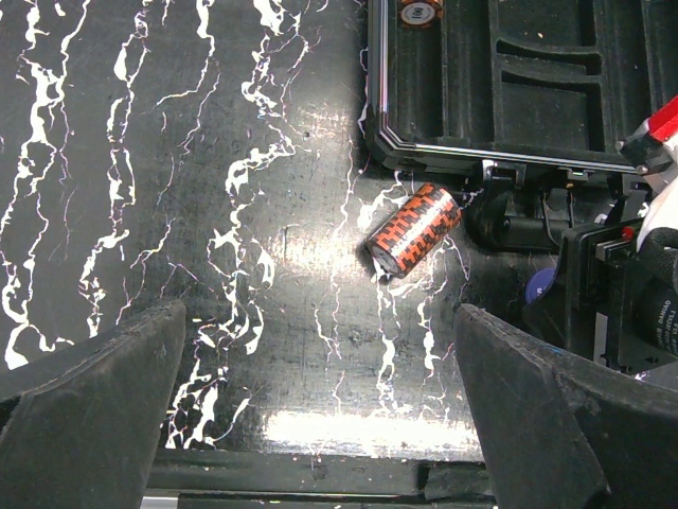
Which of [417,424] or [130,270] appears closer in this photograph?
[130,270]

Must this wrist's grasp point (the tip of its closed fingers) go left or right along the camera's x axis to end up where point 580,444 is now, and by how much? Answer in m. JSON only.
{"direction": "right", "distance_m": 0.049}

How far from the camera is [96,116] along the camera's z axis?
0.343m

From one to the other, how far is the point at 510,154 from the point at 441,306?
0.129 meters

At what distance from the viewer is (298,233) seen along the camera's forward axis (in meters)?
0.359

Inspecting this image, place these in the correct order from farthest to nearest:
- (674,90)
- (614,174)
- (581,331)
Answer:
(674,90), (614,174), (581,331)

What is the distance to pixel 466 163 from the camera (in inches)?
13.98

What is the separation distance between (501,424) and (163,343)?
9.3cm

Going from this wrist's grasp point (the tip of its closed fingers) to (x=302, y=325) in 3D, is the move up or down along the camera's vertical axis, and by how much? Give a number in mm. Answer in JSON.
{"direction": "down", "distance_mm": 35}

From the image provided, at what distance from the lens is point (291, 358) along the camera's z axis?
34.4 cm

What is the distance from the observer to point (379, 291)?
1.196 ft

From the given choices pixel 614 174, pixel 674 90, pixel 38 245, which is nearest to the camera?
pixel 38 245

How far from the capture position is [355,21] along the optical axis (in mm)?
397

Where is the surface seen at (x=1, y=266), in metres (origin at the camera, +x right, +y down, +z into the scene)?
(-0.240, 0.009, 0.314)

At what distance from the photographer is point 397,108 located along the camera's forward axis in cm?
36.6

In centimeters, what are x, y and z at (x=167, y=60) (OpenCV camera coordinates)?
(-13.6, -15.4, 36.0)

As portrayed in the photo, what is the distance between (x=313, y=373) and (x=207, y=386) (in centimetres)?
7.8

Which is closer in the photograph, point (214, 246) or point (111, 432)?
point (111, 432)

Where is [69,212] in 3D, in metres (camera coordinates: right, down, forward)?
(-0.198, -0.031, 0.328)

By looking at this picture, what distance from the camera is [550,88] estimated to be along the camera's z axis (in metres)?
0.413

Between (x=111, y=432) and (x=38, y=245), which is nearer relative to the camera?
(x=111, y=432)

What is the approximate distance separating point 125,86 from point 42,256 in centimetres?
14.3

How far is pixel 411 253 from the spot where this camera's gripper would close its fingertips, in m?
0.196

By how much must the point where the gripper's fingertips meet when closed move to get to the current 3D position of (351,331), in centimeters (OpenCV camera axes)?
(1.6, 4.0, 20.6)

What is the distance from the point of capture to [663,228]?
242mm

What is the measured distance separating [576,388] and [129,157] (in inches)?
13.55

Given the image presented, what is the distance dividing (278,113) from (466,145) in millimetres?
151
